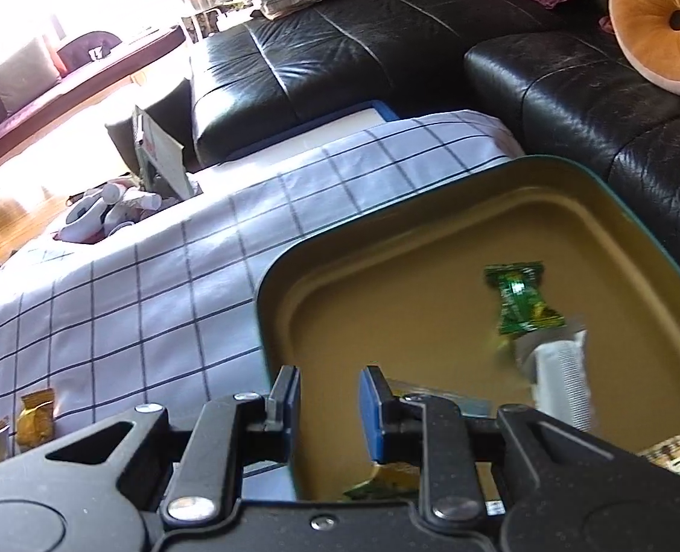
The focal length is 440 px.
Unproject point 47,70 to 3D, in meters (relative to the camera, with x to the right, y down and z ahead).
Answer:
(-1.607, -1.133, 1.918)

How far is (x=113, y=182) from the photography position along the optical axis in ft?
2.50

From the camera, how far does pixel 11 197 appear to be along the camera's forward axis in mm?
2233

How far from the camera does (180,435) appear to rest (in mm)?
85

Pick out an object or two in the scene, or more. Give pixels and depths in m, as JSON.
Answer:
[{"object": "green candy", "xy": [522, 301], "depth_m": 0.205}, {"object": "silver packet", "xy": [562, 379], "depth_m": 0.174}]

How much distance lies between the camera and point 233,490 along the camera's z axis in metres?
0.06

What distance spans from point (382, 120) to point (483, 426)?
0.95 meters

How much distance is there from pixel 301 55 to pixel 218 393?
114.6cm

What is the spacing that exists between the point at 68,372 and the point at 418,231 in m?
0.25

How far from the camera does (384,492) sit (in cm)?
16.3

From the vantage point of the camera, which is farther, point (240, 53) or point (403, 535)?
point (240, 53)

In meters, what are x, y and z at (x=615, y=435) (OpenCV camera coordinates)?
(0.127, 0.074, 0.170)

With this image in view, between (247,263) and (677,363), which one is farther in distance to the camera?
(247,263)

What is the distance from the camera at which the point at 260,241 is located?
11.70 inches

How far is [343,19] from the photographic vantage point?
125.6 centimetres

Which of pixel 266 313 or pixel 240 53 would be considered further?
pixel 240 53

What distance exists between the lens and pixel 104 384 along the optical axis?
25.4 centimetres

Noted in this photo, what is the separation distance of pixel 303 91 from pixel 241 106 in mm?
157
